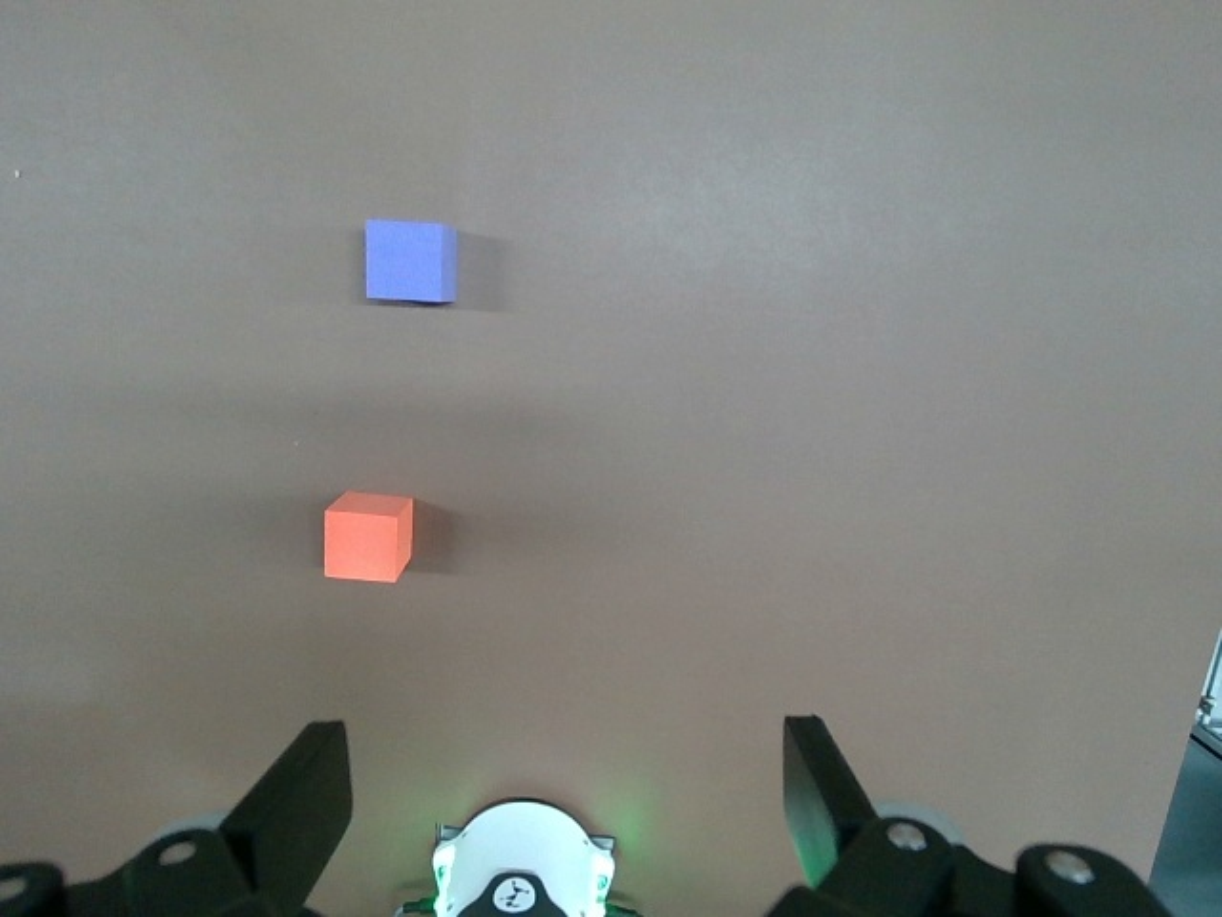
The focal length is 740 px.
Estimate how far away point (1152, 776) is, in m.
0.76
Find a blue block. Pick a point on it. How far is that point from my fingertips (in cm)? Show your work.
Where the fingertips would meet: at (567, 730), depth ~ 16.4 cm
Blue block: at (409, 256), depth ~ 57.1 cm
Ahead = object depth - fingertip depth = 57.1 - 16.4 = 40.7 cm
Right of the fingertips ~ -14.9 cm
Down from the fingertips ~ -21.8 cm
Straight-line distance = sqrt(ahead**2 + right**2 + down**2) = sqrt(40.7**2 + (-14.9)**2 + (-21.8)**2) = 48.5 cm
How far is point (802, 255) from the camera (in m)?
0.63
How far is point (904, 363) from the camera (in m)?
0.65
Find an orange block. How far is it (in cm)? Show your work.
Pixel: (367, 526)
Opposite edges: (366, 579), (370, 493)
Span in the image = sqrt((370 - 366)**2 + (579 - 493)**2) = 86 px
Physical span ~ 7.9 cm
Distance = focal length * physical span / span in the image = 740 * 7.9 / 86 = 68.0 cm
